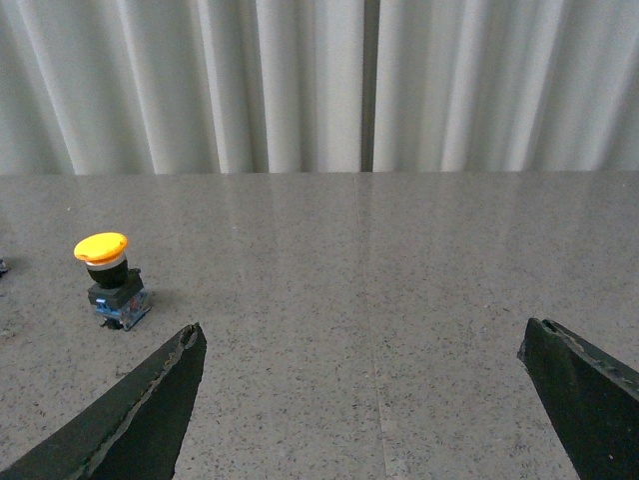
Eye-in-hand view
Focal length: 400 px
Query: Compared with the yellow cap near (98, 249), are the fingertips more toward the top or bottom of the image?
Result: The fingertips are closer to the bottom edge than the yellow cap near (98, 249).
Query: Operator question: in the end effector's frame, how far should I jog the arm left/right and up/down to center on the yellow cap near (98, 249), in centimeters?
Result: Move the gripper 18 centimeters left and 9 centimeters down.
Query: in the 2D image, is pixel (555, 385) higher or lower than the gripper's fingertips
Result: Pixel (555, 385) is lower in the 2D image.
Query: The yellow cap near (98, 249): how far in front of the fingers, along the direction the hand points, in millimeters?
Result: Something like 189 millimeters.
